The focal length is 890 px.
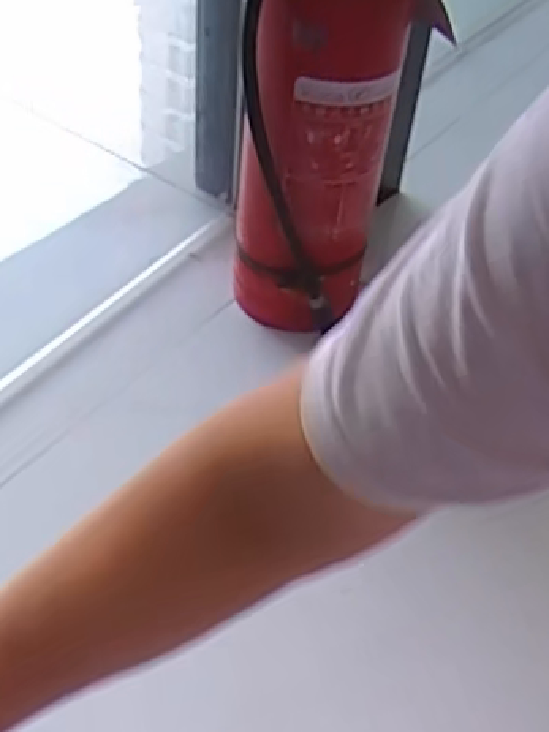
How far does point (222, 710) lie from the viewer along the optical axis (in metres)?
0.628

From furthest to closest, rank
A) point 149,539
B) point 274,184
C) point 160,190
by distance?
point 160,190 > point 274,184 > point 149,539

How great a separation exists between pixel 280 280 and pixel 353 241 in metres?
0.092

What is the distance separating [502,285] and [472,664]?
45.6 cm

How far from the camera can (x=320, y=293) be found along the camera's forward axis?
1.024 metres

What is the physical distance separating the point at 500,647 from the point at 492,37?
1.317 metres

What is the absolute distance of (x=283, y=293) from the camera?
1014mm

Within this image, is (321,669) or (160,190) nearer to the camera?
(321,669)

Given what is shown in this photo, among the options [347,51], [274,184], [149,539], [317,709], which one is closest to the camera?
[149,539]

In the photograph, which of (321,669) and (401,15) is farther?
(401,15)

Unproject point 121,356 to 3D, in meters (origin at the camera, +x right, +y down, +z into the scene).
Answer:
(-0.167, -0.010, 0.982)

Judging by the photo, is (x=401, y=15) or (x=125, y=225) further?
(x=125, y=225)

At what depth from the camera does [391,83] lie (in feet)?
2.758

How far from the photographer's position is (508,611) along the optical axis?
0.648 metres

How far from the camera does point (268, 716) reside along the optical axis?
633mm

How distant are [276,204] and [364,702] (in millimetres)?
498

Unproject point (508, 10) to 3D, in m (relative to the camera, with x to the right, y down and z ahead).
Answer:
(0.449, -0.683, 1.699)

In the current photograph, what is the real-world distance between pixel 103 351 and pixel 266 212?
9.11 inches

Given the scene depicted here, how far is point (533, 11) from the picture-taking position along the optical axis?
1791 millimetres

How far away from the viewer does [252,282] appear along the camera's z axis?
3.285 feet

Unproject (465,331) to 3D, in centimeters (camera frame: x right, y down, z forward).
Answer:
(6.1, -1.1, 28.2)

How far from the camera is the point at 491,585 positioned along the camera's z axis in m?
0.647

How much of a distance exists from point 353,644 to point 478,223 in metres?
0.444
